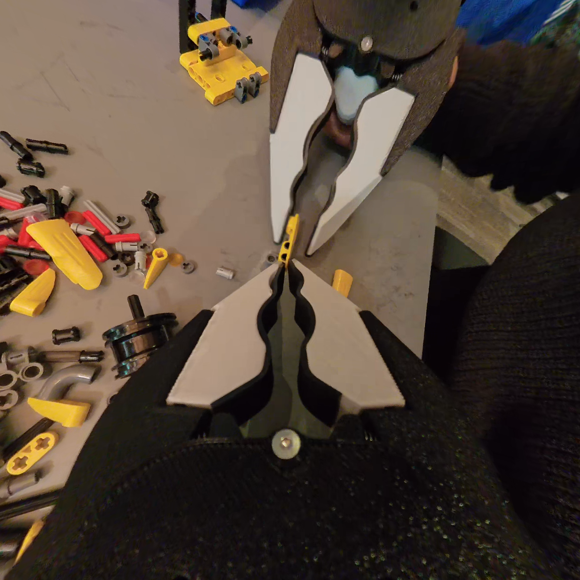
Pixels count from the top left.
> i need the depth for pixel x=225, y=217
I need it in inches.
The depth is 6.5 in.
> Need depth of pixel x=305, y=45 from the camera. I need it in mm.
About 130 mm.
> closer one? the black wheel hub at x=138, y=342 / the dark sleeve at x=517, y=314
The black wheel hub is closer.
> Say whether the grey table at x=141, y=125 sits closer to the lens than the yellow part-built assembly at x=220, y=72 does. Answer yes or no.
yes
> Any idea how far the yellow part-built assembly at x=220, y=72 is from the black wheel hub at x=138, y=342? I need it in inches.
Approximately 8.4 in.
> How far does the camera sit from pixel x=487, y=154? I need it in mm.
I'd say 257 mm.
